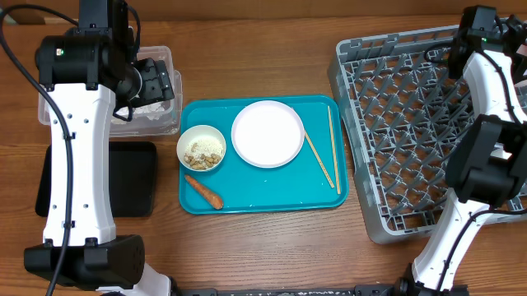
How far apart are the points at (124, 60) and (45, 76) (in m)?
0.095
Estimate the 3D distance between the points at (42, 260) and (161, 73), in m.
0.337
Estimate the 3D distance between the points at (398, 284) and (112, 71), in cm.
62.0
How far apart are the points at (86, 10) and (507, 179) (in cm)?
63.1
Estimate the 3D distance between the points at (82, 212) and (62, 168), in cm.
5.2
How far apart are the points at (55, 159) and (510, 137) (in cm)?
61.4
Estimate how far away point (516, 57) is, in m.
0.750
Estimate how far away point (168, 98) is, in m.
0.620
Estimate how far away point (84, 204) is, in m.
0.404
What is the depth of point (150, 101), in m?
0.605
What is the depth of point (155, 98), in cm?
59.9
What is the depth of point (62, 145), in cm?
40.8
